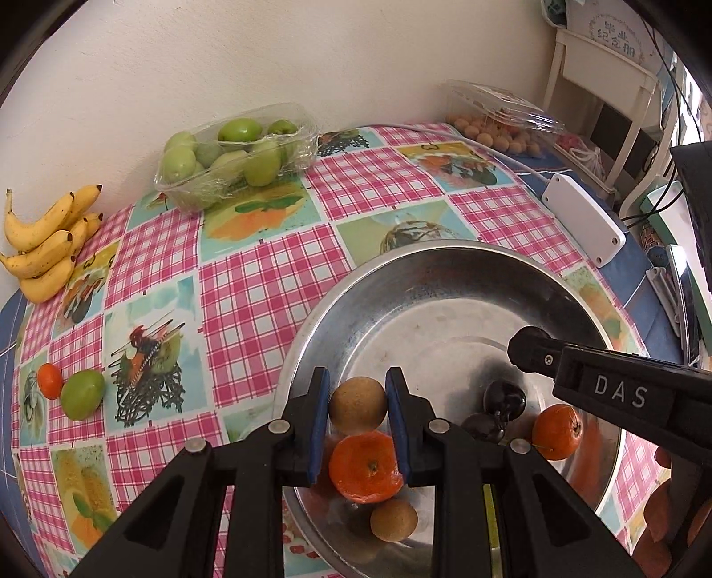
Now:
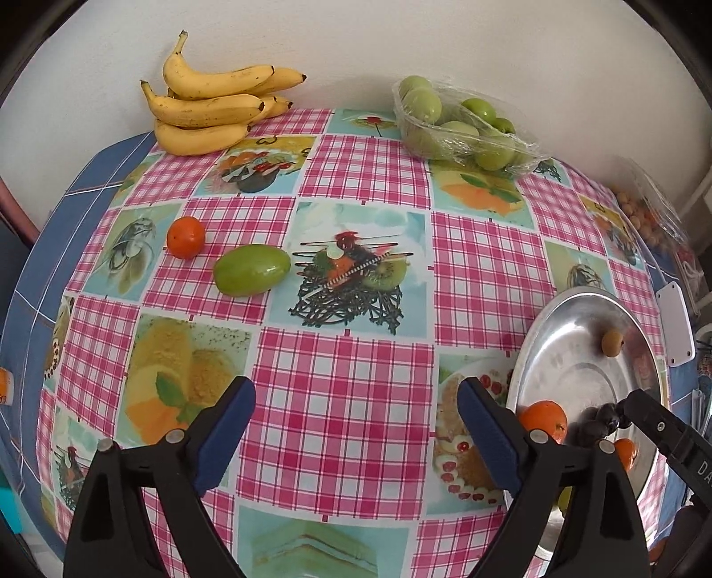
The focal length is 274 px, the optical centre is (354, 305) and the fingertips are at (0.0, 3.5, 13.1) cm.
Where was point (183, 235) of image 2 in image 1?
[46, 381]
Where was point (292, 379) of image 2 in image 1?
[132, 475]
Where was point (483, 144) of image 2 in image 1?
[237, 166]
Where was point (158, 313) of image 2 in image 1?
[57, 448]
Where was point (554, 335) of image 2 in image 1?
[369, 331]
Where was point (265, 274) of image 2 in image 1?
[87, 396]
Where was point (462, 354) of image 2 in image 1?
[246, 409]
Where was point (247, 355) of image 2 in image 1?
[105, 464]
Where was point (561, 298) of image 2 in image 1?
[343, 286]
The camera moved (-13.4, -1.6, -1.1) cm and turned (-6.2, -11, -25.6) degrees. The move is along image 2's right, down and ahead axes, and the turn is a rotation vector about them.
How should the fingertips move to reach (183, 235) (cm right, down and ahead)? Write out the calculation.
In image 1: (46, 381)
Lens distortion: too large to triangulate
Depth ≈ 18.9 cm
Right of the camera ≈ -14.2 cm
Down from the camera ≈ -5.8 cm
From the fingertips = (right, down, depth) - fingertips = (-14.2, -5.8, 18.9) - (0.0, 3.5, 13.1) = (-14.2, -9.3, 5.8) cm
Between the fingers? no
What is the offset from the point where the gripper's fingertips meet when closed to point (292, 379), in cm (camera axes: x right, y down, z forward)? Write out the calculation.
In image 1: (132, 475)
Lens distortion: too large to triangulate
Depth ≈ 17.5 cm
Right of the camera ≈ -4.2 cm
Down from the camera ≈ 4.9 cm
From the fingertips = (right, down, depth) - fingertips = (-4.2, 4.9, 17.5) - (0.0, 3.5, 13.1) = (-4.2, 1.4, 4.4) cm
Between the fingers? no
